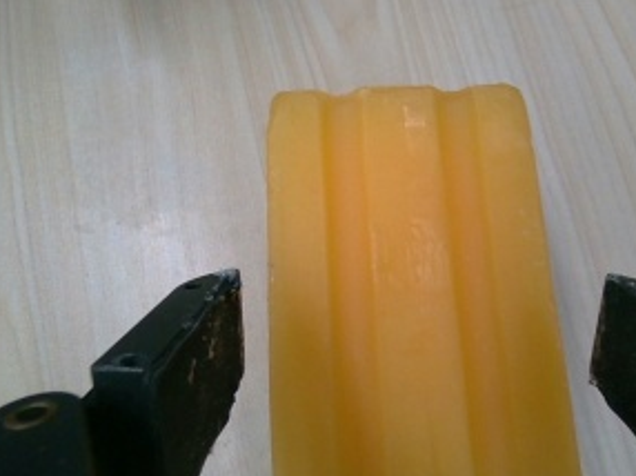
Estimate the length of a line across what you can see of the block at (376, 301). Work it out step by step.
Real size ~ 7.0 cm
Edges: (270, 308), (552, 292)
Size in the image = sqrt((552 - 270)**2 + (308 - 292)**2) = 282 px
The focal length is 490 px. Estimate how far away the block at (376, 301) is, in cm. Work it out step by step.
Distance from the camera = focal length * real size / size in the image = 490 * 7.0 / 282 = 12.2 cm
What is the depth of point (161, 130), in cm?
22.0
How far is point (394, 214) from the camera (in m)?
0.122
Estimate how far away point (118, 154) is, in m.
0.216
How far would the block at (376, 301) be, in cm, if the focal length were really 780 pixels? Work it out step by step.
Distance from the camera = focal length * real size / size in the image = 780 * 7.0 / 282 = 19.4 cm
